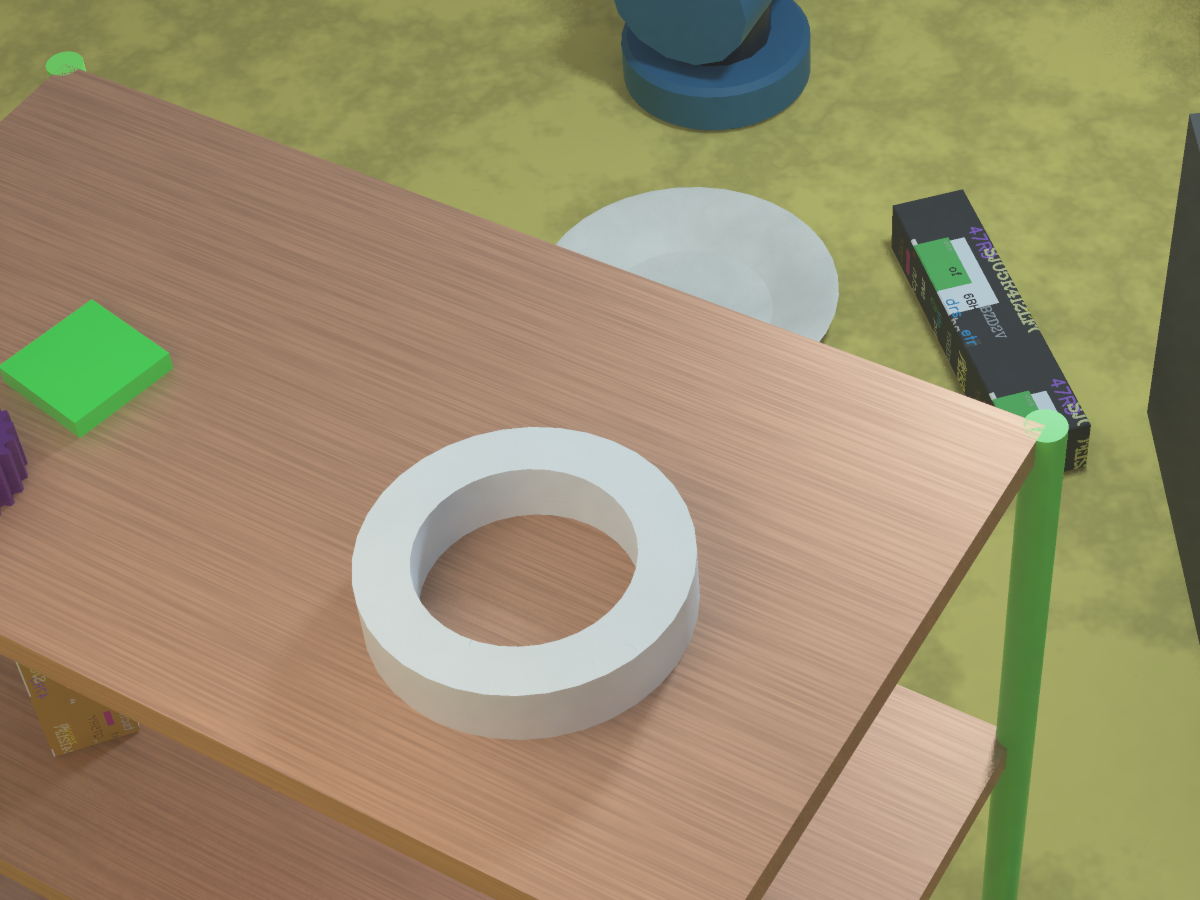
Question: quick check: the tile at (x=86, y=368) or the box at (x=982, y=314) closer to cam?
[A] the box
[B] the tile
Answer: [B] the tile

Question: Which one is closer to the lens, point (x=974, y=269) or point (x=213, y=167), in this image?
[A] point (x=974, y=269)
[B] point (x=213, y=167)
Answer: [B] point (x=213, y=167)

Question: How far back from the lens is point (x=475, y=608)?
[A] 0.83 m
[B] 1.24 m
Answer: [A] 0.83 m

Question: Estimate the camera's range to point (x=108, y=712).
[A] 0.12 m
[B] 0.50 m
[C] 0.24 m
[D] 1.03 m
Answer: [D] 1.03 m

